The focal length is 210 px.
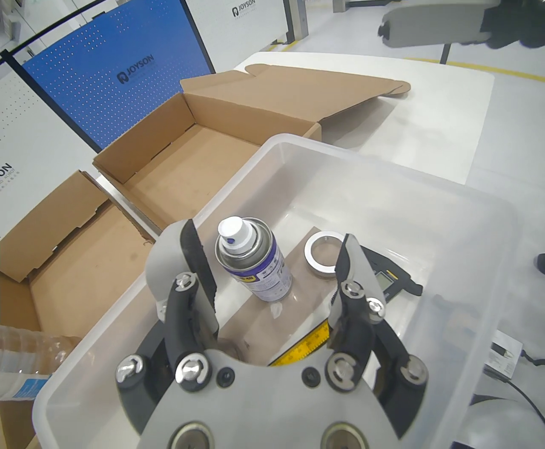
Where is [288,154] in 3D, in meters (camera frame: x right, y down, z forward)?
(0.020, -0.079, 0.203)

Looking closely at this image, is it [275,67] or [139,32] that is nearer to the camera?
[275,67]

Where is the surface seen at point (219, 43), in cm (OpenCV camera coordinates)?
(-53.9, -206.8, 210.2)

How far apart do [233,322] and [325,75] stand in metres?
0.504

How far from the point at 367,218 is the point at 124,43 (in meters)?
2.456

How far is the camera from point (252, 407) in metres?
0.052

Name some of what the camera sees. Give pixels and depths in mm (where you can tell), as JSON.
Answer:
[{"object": "caliper", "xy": [390, 281], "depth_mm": 181}, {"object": "spray can", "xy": [255, 268], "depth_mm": 139}, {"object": "metal ring", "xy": [323, 254]}]

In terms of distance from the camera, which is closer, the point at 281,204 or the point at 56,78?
the point at 281,204

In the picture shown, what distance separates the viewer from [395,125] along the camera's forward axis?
30.8cm

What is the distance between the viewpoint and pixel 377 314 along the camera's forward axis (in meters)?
0.080

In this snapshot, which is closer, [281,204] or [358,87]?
[281,204]

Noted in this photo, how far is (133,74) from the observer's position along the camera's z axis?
1.721 meters

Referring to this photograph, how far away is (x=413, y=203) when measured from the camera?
0.539 feet

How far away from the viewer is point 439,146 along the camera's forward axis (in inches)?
10.60

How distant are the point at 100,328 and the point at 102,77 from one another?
2360 mm

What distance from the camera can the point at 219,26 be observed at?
2014mm

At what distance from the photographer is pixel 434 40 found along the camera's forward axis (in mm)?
95

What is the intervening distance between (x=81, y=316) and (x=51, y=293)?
0.092 m
